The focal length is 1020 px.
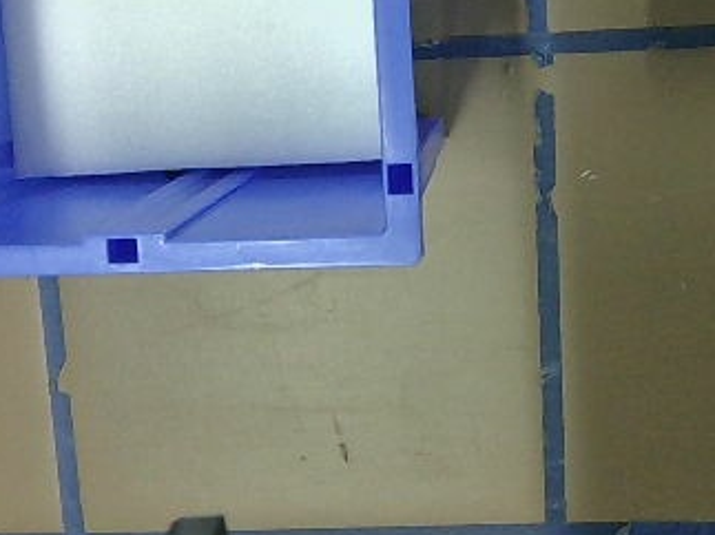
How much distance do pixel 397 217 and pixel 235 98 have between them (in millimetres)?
135

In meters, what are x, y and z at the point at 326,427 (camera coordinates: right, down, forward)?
(-0.014, 0.078, 0.512)

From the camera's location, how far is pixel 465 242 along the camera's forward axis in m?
0.478

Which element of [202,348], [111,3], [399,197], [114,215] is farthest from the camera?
[202,348]

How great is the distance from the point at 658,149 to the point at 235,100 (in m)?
0.190

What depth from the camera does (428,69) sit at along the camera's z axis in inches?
18.12

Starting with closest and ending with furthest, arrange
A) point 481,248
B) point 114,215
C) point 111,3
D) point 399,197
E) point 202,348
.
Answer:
point 399,197 < point 114,215 < point 111,3 < point 481,248 < point 202,348

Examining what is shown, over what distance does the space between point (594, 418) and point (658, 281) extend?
7.4 centimetres

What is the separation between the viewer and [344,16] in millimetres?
427

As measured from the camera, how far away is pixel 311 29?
1.411 ft

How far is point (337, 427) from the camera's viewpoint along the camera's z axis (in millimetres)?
511

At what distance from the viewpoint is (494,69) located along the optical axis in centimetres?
45.6

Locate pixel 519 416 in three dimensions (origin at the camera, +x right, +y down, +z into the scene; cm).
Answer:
(7.8, 7.2, 49.6)

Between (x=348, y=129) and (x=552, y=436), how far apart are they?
0.593 feet

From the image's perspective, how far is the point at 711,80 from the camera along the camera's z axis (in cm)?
44.2

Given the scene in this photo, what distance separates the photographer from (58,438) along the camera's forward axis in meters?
0.536

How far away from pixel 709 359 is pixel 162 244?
26.7 centimetres

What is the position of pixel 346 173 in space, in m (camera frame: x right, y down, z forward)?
(-0.005, -0.041, 0.446)

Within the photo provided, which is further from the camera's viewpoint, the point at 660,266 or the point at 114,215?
the point at 660,266

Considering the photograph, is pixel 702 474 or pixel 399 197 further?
pixel 702 474

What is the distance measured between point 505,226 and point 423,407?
0.322ft

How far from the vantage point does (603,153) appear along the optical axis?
1.502 feet

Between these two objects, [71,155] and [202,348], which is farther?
[202,348]
